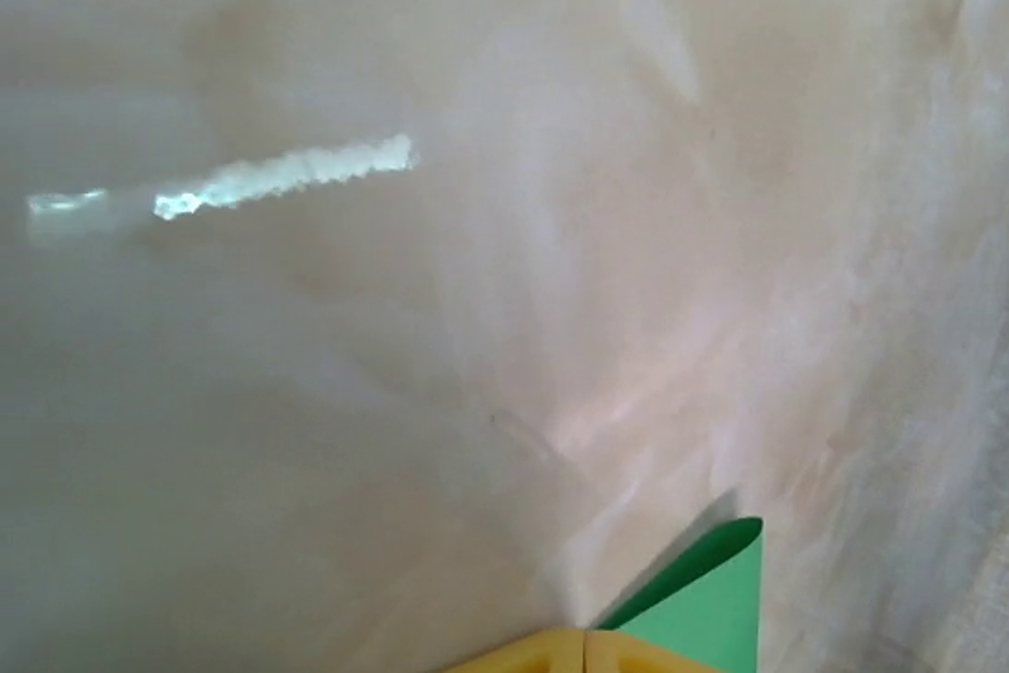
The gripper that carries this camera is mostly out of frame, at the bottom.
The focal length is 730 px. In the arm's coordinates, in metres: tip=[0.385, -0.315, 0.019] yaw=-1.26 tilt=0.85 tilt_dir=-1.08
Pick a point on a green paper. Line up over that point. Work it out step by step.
Green paper: at (694, 609)
Spot straight below the gripper: (573, 657)
Offset right in the image ≈ 0.026 m
Offset up in the image ≈ -0.004 m
Image right, in the arm's axes = (cos(yaw), sin(yaw)) = (cos(-1.26), sin(-1.26)) = (0.306, -0.952)
Image up, in the arm's axes = (-sin(yaw), cos(yaw)) = (0.952, 0.306)
Move = offset right × image right + offset up × image up = 0.026 × (0.306, -0.952) + (-0.004) × (0.952, 0.306) = (0.004, -0.026) m
Goal = tip + move = (0.385, -0.315) + (0.004, -0.026) = (0.389, -0.341) m
Distance to move = √(0.004² + (-0.026)²) = 0.026 m
Already lined up (within 0.02 m)? 0.026 ≥ 0.02, so no
